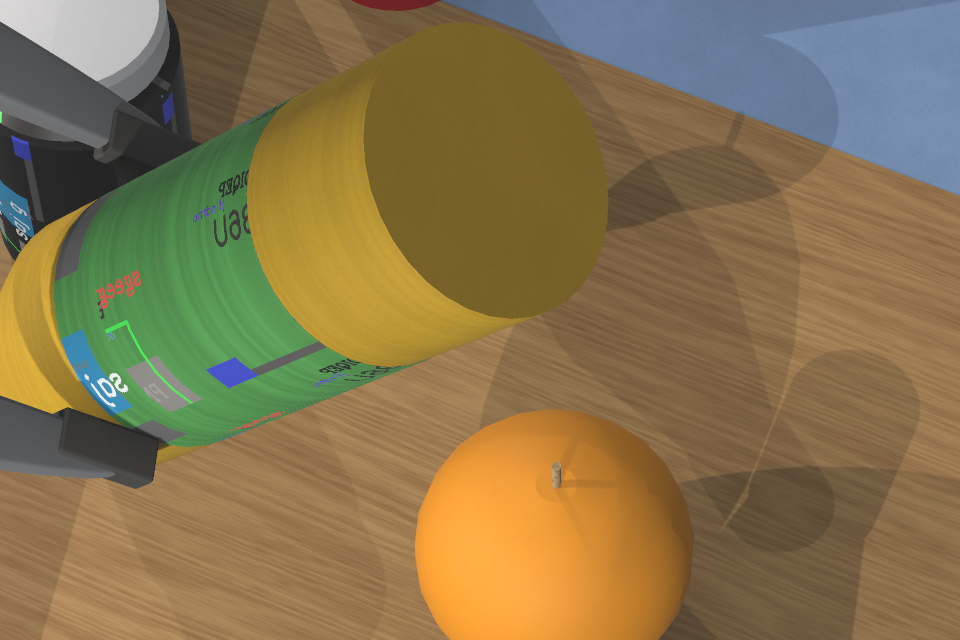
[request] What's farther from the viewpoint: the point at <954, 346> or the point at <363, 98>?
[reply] The point at <954, 346>
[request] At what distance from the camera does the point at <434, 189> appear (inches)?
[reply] 25.6 in
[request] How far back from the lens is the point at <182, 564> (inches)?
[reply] 39.4 in
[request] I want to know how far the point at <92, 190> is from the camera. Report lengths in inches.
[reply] 39.2 in
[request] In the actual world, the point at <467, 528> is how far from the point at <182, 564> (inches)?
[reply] 4.3 in
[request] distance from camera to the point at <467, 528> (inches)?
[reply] 36.7 in
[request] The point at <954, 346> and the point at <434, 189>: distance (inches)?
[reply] 16.5 in
